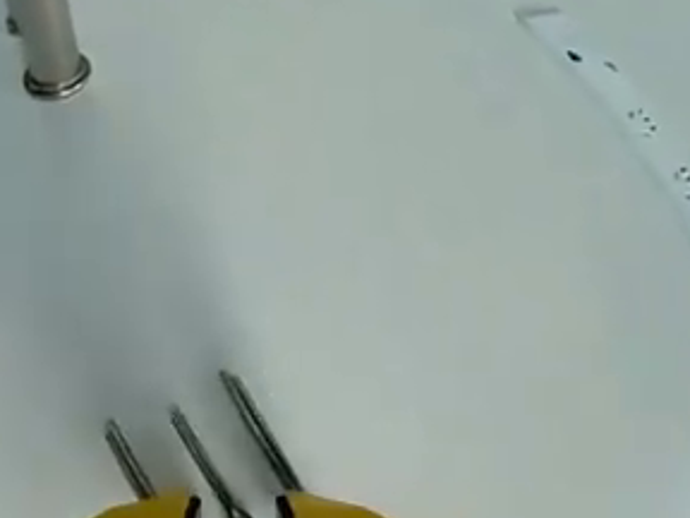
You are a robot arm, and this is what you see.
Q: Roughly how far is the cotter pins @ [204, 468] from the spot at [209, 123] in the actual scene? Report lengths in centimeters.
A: Roughly 11.9 cm in a straight line.
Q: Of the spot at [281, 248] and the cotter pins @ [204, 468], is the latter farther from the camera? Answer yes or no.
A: No
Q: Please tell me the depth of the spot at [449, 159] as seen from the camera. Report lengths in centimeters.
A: 20.0 cm from the camera.
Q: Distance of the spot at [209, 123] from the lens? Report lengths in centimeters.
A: 17.6 cm.
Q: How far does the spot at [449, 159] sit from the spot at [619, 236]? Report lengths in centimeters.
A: Just about 9.3 cm.
